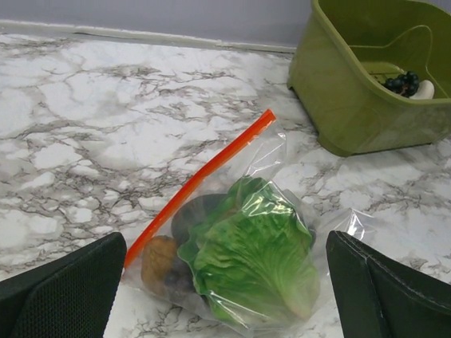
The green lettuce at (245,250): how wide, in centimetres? 12.2
